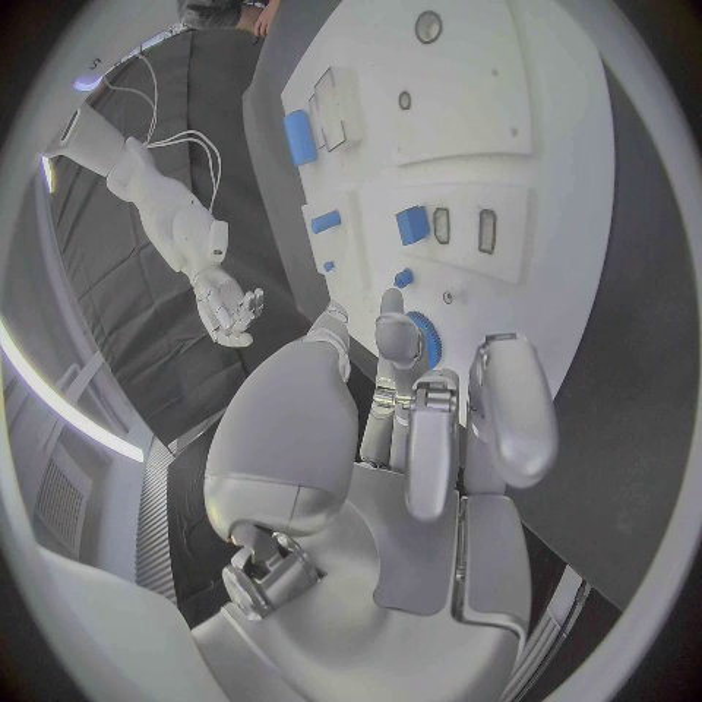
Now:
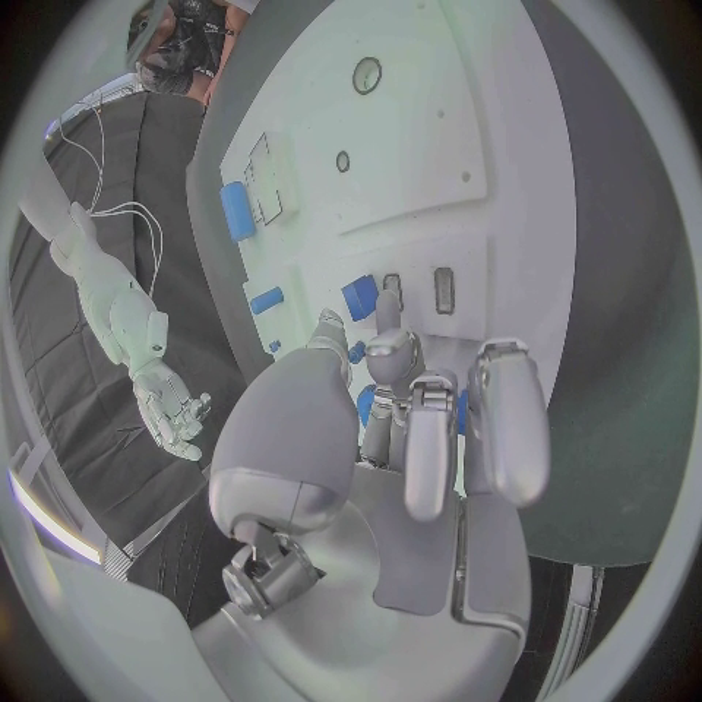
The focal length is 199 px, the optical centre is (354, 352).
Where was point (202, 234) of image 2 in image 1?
[261, 159]
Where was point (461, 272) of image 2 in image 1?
[503, 218]
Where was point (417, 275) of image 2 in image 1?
[464, 213]
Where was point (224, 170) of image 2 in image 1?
[286, 99]
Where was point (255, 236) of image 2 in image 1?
[316, 161]
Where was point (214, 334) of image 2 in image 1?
[267, 255]
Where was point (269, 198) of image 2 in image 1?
[333, 127]
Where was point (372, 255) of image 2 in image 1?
[426, 188]
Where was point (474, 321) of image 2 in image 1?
[511, 264]
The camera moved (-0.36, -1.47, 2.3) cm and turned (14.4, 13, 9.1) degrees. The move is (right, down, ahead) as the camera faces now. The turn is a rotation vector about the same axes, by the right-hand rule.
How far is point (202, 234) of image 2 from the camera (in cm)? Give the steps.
Same point in image 1: (261, 159)
Lens distortion: too large to triangulate
Depth ≈ 42.3 cm
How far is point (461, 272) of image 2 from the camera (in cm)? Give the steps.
Same point in image 1: (503, 218)
Lens distortion: too large to triangulate
Depth ≈ 10.3 cm
